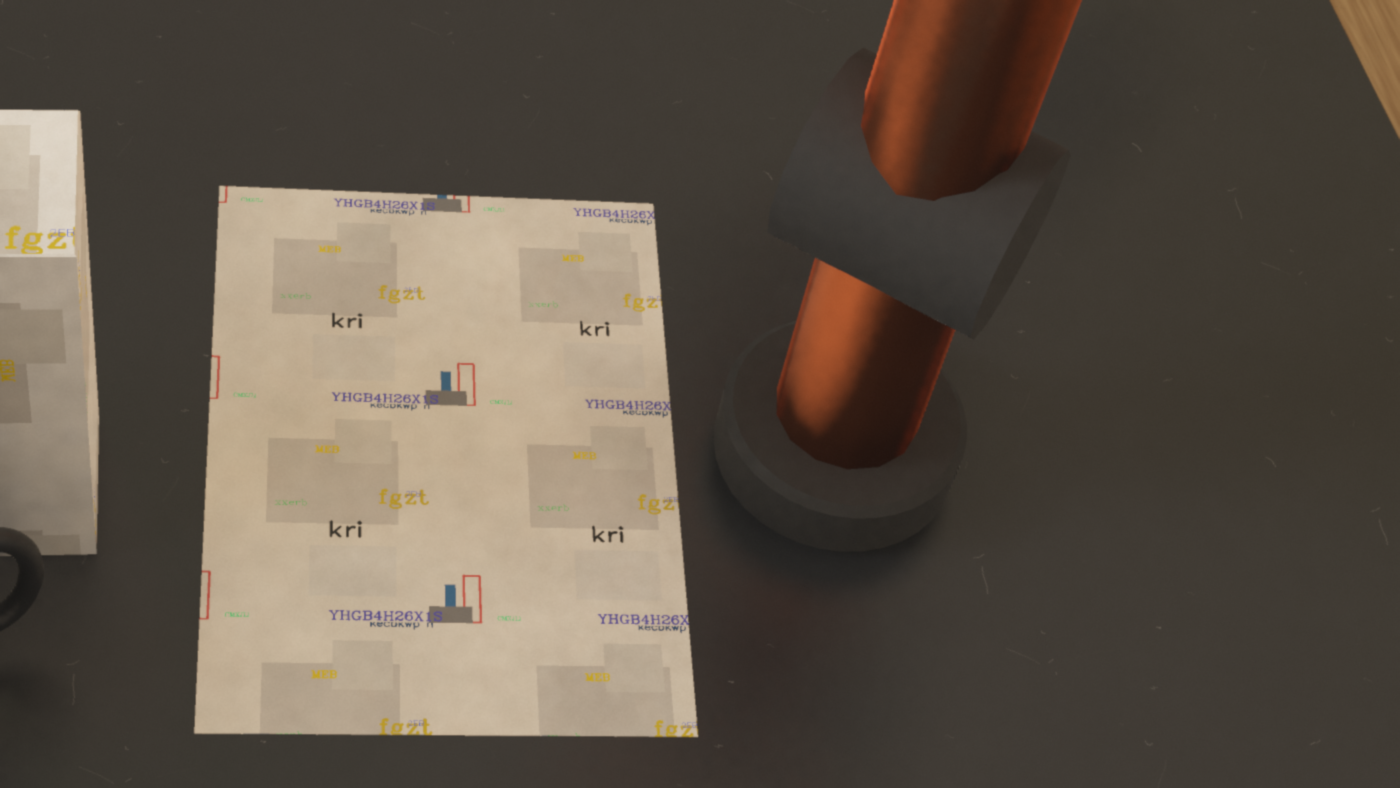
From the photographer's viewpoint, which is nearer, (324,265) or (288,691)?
(288,691)

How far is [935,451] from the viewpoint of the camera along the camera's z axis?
1.158m

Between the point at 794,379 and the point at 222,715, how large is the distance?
28.4 centimetres

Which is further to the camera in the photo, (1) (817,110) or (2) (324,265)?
(2) (324,265)

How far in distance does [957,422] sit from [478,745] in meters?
0.266

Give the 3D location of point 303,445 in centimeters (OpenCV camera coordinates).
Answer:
(-17.7, 2.3, 115.1)

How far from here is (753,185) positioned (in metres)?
1.285

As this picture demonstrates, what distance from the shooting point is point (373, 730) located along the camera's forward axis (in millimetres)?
1071

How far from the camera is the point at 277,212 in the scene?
1.228 metres

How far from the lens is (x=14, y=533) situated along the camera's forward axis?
1.005 meters

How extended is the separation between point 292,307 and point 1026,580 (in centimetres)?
36.1

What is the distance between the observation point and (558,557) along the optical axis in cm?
113.6

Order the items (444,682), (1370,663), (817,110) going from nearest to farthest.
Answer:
1. (817,110)
2. (444,682)
3. (1370,663)

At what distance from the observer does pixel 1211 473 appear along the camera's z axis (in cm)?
121.9

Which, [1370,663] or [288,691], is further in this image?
[1370,663]

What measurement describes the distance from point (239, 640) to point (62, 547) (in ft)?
0.282

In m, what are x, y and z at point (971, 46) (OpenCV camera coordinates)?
(0.100, -0.127, 0.943)

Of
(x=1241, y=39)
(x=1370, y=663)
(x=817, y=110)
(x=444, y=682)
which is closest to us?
(x=817, y=110)

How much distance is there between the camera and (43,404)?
1.011m

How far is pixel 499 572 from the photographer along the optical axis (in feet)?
3.696

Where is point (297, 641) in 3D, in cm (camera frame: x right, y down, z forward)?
(-17.1, 10.5, 109.1)

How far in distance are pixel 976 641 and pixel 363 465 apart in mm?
284

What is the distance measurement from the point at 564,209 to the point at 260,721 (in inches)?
12.50
